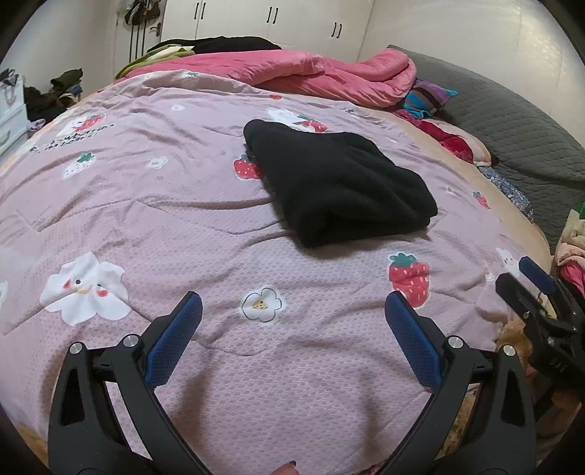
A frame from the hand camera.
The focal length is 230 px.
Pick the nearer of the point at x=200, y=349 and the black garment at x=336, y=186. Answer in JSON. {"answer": "point at x=200, y=349"}
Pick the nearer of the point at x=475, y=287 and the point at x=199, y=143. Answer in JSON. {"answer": "point at x=475, y=287"}
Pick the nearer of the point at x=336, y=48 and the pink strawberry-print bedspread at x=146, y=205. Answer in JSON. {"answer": "pink strawberry-print bedspread at x=146, y=205"}
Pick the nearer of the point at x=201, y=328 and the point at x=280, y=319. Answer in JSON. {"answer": "point at x=201, y=328"}
